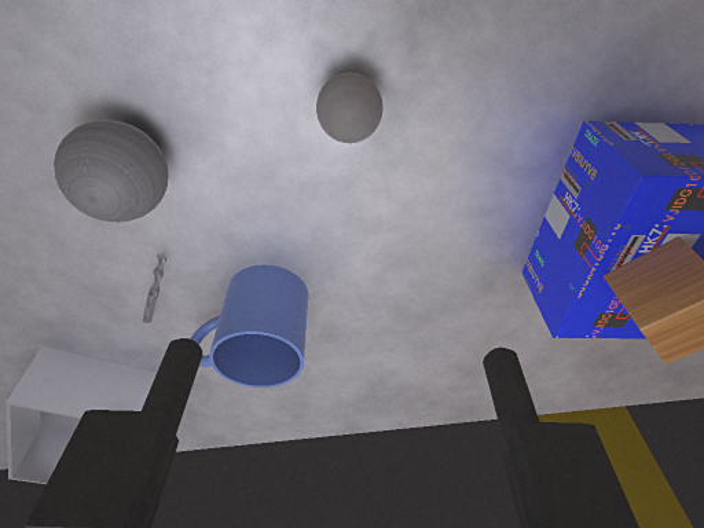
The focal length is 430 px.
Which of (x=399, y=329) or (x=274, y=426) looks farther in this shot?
(x=274, y=426)

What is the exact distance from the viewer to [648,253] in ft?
0.93

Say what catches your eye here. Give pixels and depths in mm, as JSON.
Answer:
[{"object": "mug", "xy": [264, 312], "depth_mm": 344}, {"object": "block", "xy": [664, 297], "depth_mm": 259}, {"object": "ball", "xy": [349, 107], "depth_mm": 254}, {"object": "bin", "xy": [63, 395], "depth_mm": 431}, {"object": "box", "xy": [613, 220], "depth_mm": 270}]

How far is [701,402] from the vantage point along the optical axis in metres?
2.00

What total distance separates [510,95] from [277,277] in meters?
0.23

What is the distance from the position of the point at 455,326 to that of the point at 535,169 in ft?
0.61

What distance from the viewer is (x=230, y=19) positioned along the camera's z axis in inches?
10.15

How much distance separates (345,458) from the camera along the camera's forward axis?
7.514ft

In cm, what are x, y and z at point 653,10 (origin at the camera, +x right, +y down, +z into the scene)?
(18.4, -15.5, 26.0)

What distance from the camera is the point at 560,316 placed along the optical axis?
0.33m

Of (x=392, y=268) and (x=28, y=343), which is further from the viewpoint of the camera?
(x=28, y=343)

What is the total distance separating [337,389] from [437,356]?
0.13 metres

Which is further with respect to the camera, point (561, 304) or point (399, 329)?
point (399, 329)

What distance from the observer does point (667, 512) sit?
40.01 inches

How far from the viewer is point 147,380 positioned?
481 millimetres

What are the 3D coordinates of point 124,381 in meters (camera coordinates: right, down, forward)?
(-0.250, 0.129, 0.468)

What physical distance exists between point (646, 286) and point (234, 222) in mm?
302

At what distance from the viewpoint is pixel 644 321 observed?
0.854 ft
